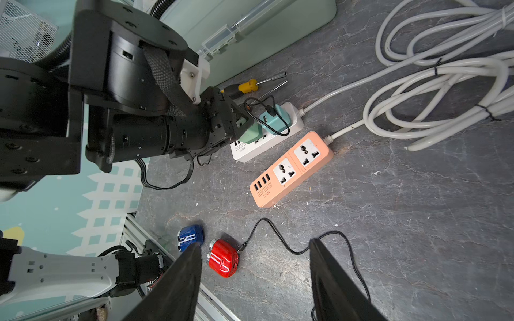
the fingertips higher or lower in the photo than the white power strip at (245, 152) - lower
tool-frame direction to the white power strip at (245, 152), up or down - down
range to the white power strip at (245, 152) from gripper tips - 290mm
